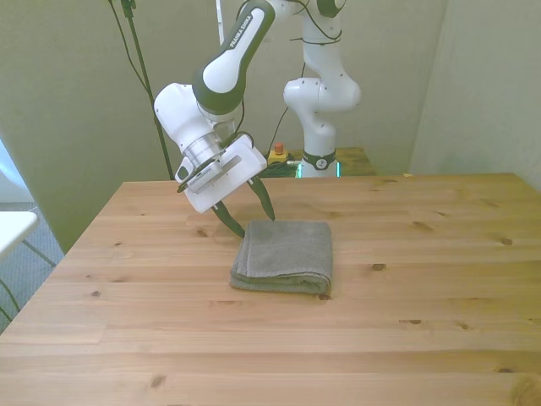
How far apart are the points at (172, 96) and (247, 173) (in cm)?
21.6
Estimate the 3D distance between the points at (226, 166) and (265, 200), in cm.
10.9
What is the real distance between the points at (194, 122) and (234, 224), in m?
0.232
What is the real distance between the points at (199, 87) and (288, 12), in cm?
30.2
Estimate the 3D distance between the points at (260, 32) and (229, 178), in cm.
29.0
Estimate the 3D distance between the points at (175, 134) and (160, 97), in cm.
7.7
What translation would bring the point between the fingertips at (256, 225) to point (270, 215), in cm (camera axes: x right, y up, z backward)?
3.0, 2.3, 3.1
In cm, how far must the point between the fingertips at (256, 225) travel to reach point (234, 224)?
5.0
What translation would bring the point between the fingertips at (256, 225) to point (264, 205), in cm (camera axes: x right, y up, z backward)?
1.7, 4.3, 3.3
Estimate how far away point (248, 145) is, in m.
0.671
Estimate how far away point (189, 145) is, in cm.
67.3
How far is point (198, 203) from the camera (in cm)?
74.1
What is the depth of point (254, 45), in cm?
63.9
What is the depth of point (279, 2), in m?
0.705
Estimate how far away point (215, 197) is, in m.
0.721
